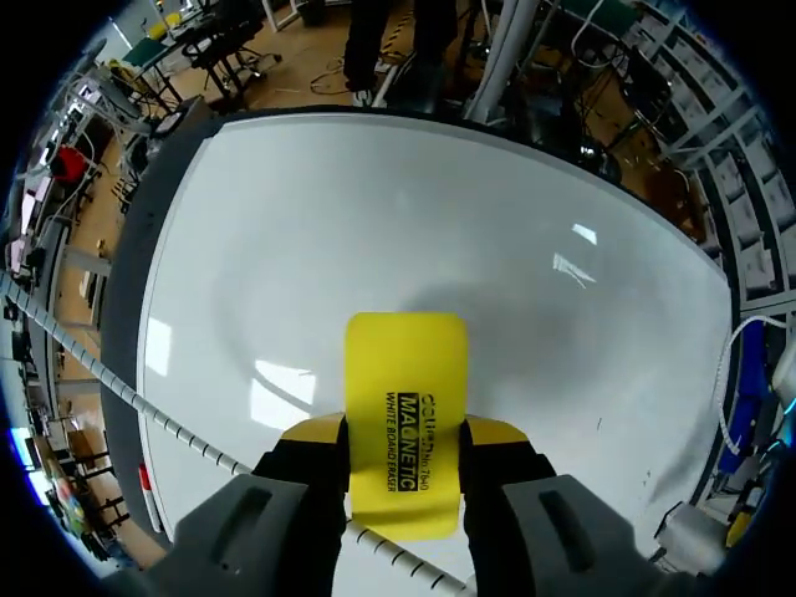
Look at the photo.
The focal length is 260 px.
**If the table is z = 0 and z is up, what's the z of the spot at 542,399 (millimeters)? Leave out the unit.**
0

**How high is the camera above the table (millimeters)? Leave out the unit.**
173

